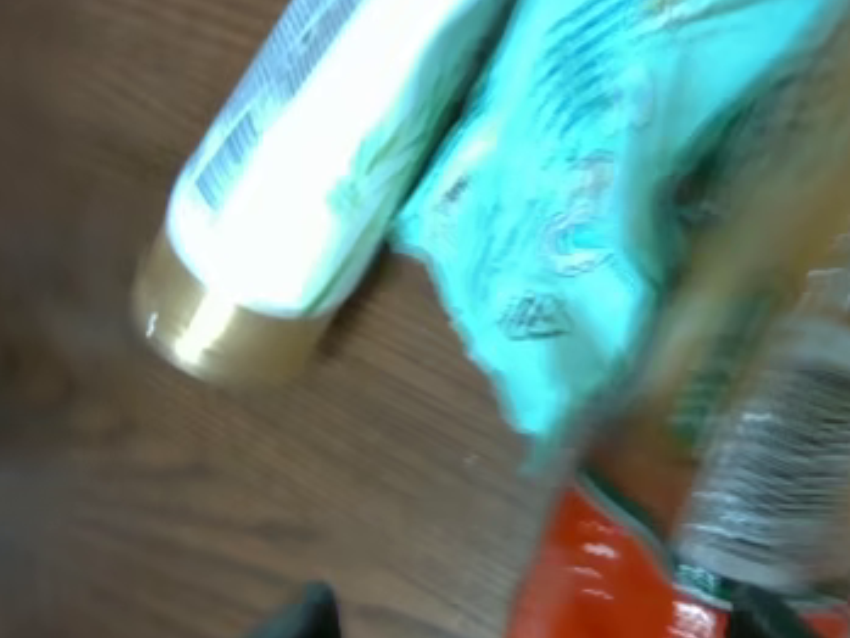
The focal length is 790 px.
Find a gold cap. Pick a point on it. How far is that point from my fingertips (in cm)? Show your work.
Where the fingertips would meet: pixel (526, 628), depth ≈ 9.5 cm
Gold cap: pixel (235, 344), depth ≈ 18.6 cm
Ahead = object depth − fingertip depth = 18.6 − 9.5 = 9.1 cm
Right of the fingertips ≈ -6.9 cm
Down from the fingertips ≈ -3.3 cm
Distance = √(ahead² + right² + down²) = √(9.1² + (-6.9)² + (-3.3)²) = 11.9 cm
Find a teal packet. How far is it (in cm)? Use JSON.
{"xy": [685, 1], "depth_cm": 13.0}
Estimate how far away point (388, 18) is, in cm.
15.0
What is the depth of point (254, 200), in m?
0.167
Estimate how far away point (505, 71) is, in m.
0.156
